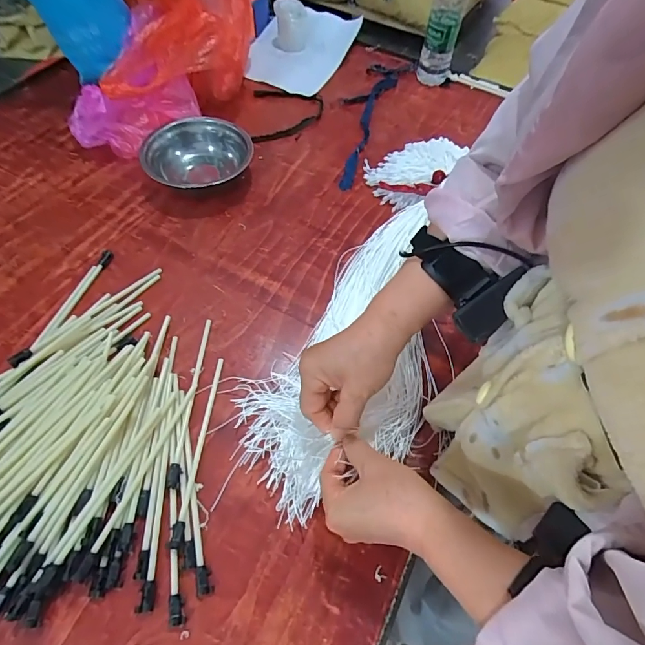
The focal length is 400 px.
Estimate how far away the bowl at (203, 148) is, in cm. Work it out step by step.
Endpoints: (138, 154), (253, 154)
True size ≈ 18.0 cm
Size in the image = 253 − 138 = 115 px
Distance = focal length × true size ÷ size in the image = 400 × 18.0 ÷ 115 = 62.6 cm
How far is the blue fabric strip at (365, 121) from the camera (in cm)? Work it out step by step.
Endpoints: (390, 70), (338, 188)
True size ≈ 23.2 cm
Size in the image = √((390 − 338)² + (188 − 70)²) = 129 px
Distance = focal length × true size ÷ size in the image = 400 × 23.2 ÷ 129 = 71.9 cm
